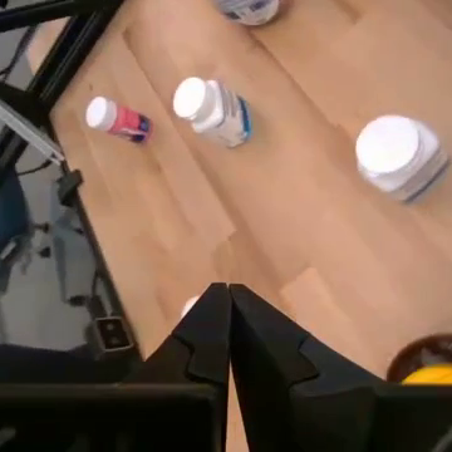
1. To pick up the cap at pixel (387, 146), how wide is it across?
37 mm
2. check: width of the white bottle at pixel (209, 104) < 80 mm?
yes
3. Please identify which of the white bottle at pixel (209, 104) and the cap at pixel (387, 146) is nearest the camera.
the cap
